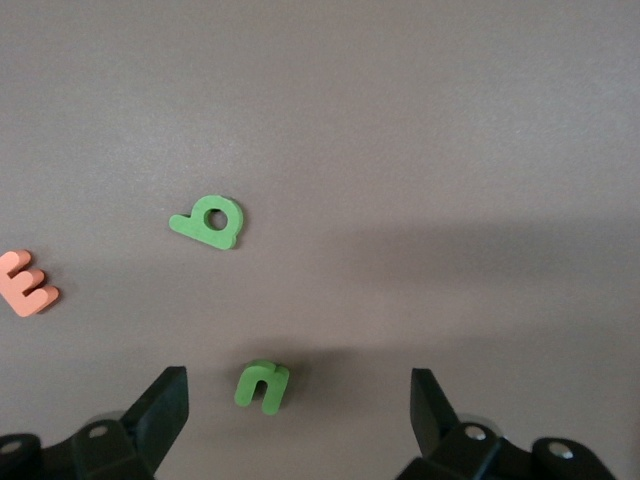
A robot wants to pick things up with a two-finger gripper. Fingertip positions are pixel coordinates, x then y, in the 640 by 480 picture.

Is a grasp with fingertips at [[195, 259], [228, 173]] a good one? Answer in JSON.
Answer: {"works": true}

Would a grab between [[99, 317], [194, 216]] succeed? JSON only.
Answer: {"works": false, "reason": "finger_hits_object"}

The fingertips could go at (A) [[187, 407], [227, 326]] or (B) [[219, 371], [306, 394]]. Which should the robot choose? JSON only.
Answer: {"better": "B", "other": "misses"}

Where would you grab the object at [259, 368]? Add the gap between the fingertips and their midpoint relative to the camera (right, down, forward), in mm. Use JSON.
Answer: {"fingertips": [[220, 370], [305, 394]], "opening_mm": 46, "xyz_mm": [-31, 72, 201]}

